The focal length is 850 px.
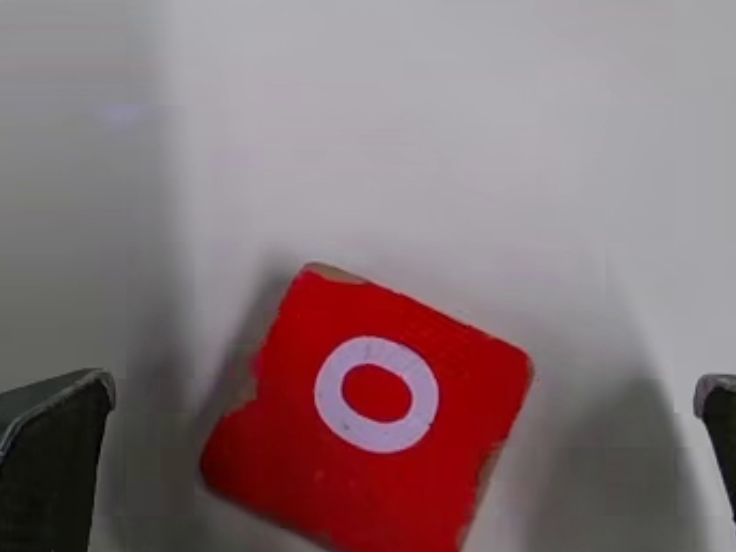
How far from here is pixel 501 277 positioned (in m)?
0.12

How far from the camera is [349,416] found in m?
0.10

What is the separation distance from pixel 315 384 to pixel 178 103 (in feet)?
0.17

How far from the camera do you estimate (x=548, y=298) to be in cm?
11.8

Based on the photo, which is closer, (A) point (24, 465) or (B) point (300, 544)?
(A) point (24, 465)

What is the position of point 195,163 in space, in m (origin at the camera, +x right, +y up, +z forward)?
(-0.025, 0.016, 0.120)

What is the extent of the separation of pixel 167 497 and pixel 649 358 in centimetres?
6.6

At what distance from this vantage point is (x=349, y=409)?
0.10 meters

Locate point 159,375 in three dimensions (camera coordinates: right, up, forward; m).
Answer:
(-0.027, -0.013, 0.105)

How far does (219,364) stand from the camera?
0.351 feet

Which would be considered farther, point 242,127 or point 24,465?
point 242,127

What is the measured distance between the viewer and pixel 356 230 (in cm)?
11.9

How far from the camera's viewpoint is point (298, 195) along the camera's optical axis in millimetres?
120

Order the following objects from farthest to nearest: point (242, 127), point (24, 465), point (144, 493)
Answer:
1. point (242, 127)
2. point (144, 493)
3. point (24, 465)

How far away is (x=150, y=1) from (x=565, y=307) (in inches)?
3.03

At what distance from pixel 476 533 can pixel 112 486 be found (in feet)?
0.15

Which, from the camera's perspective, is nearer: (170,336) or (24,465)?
(24,465)

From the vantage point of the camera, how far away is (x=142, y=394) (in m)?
0.10

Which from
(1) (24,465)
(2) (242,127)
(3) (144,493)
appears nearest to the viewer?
(1) (24,465)

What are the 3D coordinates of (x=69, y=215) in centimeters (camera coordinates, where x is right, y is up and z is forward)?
(-4.1, 0.9, 11.3)

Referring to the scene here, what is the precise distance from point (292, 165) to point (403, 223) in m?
0.02

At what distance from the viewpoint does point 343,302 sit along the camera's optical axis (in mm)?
101
